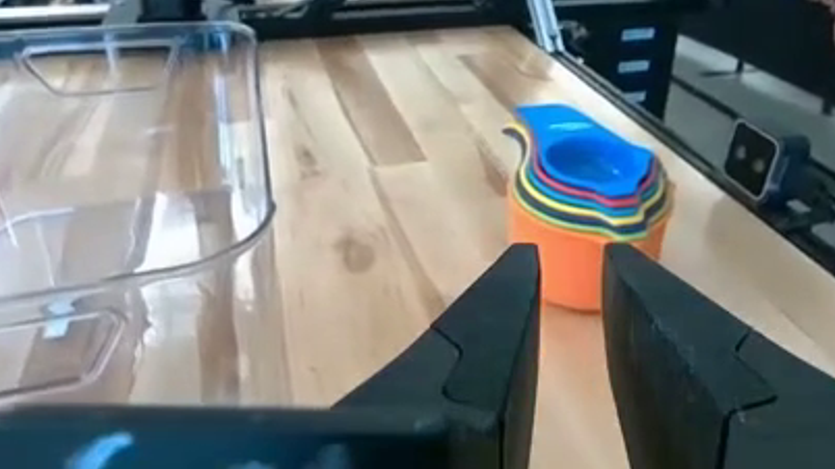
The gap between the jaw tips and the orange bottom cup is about 212 millimetres.
